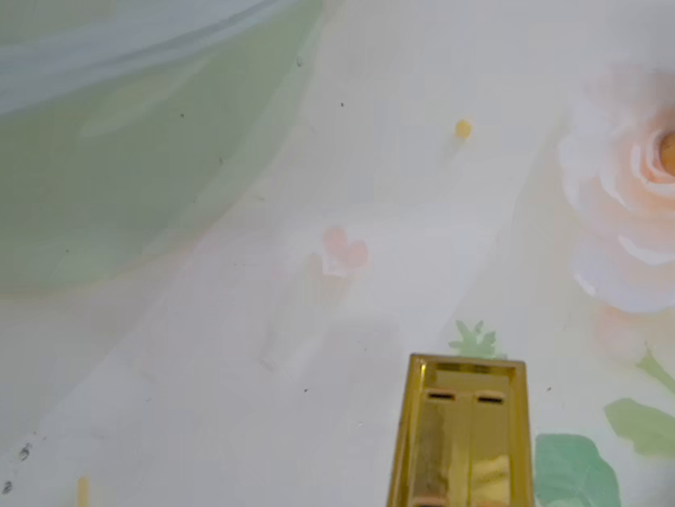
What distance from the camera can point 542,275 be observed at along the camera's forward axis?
196mm

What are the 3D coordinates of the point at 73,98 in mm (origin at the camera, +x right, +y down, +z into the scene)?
(-79, -46, 195)

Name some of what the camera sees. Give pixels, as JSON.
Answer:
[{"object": "square lipstick", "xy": [461, 460]}]

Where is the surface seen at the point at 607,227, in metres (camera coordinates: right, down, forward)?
(0.106, -0.010, 0.195)

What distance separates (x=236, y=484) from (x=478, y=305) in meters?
0.102

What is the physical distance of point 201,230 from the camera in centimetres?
19.6

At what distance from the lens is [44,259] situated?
0.196 metres

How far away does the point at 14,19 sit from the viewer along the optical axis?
0.194m

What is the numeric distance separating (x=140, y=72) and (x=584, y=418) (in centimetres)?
19.5

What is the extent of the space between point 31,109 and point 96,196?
1.20 inches

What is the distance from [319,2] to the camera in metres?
0.194

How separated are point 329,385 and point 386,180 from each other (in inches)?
2.79

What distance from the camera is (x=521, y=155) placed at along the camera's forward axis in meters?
0.195

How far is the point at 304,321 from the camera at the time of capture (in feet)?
0.646

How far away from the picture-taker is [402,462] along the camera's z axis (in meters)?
0.083
